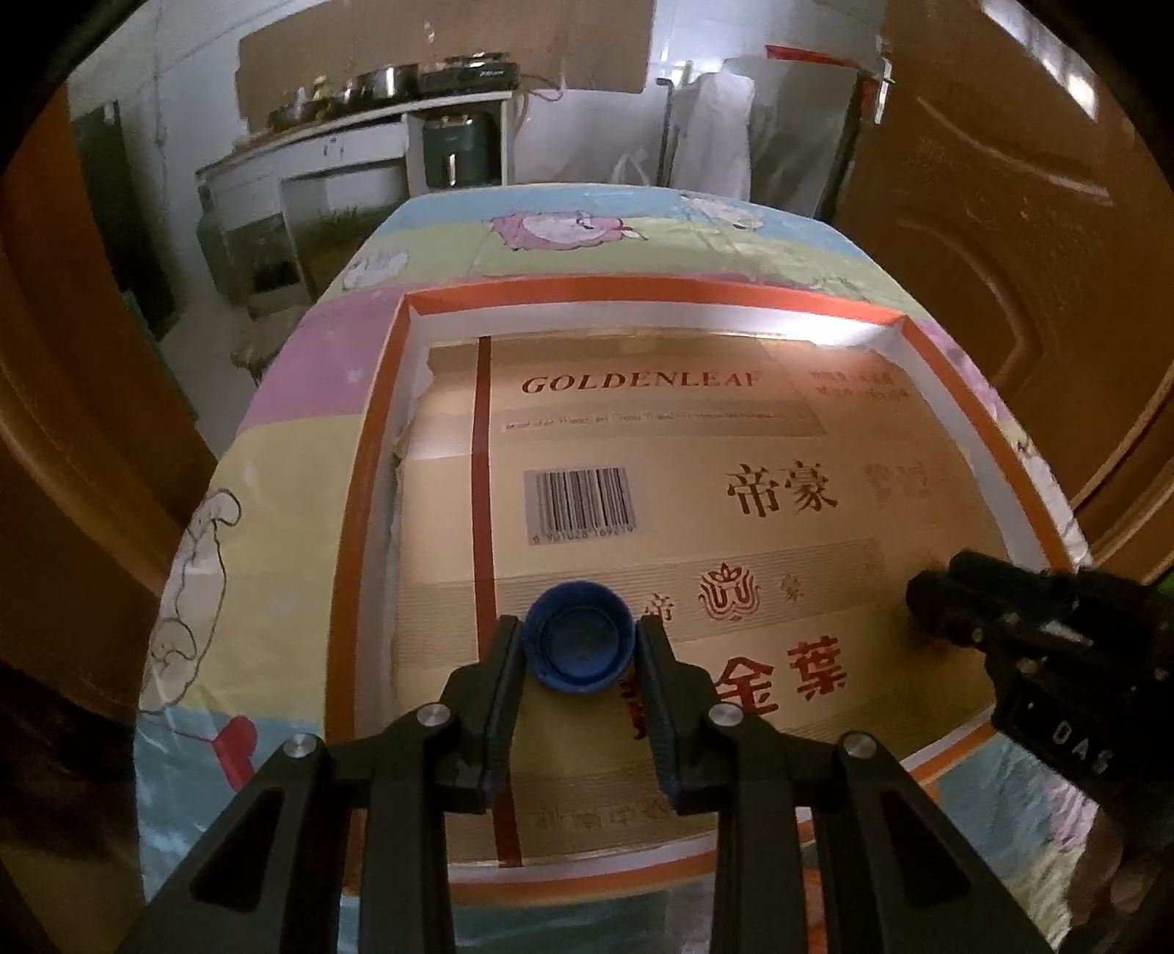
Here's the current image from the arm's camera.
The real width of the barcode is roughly 3.6 cm.
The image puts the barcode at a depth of 15.0 cm.
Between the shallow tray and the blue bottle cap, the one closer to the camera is the blue bottle cap.
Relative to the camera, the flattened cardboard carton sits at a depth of 16.5 cm.
